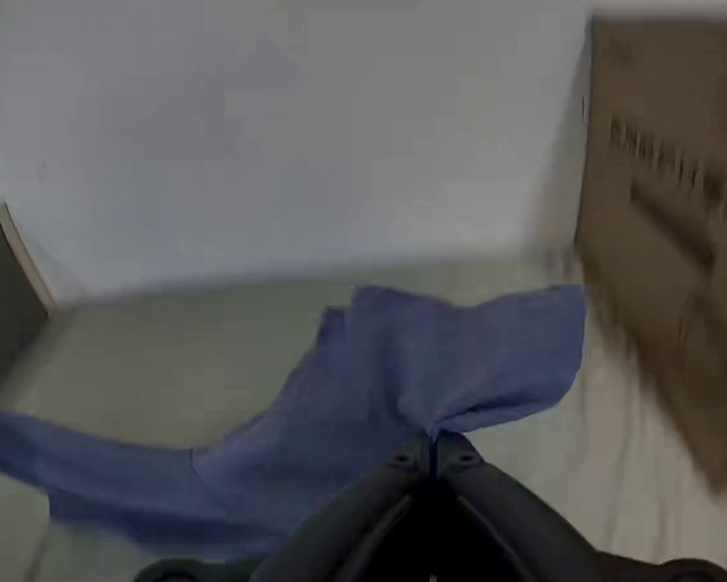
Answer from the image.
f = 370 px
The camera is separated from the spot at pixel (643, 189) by 0.378 metres.
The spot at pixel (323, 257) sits 0.767 metres from the camera.
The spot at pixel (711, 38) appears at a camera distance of 0.186 metres.
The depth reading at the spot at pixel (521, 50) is 0.512 metres.
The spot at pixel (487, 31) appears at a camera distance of 0.501 metres.
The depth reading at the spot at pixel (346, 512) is 0.074 metres.
